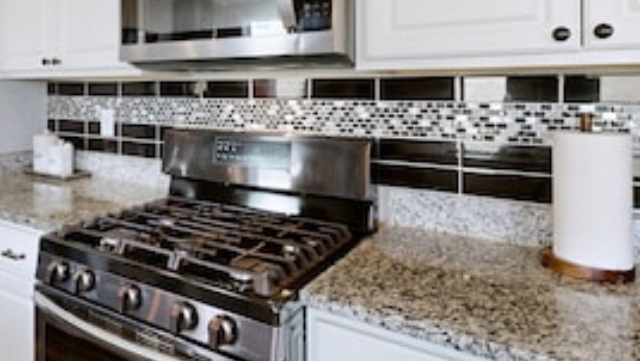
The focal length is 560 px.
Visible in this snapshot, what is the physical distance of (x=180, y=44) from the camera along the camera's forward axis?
1.61 meters

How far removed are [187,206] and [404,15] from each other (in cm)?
95

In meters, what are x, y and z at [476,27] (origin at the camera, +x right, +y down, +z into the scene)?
(0.34, -0.36, 1.35)

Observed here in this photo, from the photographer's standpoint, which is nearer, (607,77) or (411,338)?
(411,338)

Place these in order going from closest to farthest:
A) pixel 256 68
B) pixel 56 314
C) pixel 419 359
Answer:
pixel 419 359
pixel 56 314
pixel 256 68

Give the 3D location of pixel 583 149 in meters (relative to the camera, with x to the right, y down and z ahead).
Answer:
(0.54, -0.09, 1.38)

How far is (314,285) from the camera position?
4.26 ft

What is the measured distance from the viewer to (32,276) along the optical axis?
172 centimetres

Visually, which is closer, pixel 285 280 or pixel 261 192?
pixel 285 280

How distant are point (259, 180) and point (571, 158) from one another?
2.89ft

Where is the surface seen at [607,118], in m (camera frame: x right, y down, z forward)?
(0.68, -0.17, 1.57)

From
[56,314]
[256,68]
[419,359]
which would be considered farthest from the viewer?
[256,68]

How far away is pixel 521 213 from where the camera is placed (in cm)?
168

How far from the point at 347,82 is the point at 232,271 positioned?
82 cm

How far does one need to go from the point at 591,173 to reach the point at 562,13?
36 cm

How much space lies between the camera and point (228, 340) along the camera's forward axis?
1260 millimetres

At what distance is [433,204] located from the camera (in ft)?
5.82

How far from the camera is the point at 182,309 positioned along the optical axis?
130cm

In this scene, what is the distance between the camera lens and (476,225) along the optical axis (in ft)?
5.69

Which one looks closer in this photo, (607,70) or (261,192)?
(607,70)

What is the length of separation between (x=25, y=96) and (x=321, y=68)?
65.8 inches

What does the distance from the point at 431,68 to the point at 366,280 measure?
533mm

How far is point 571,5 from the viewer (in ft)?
4.18
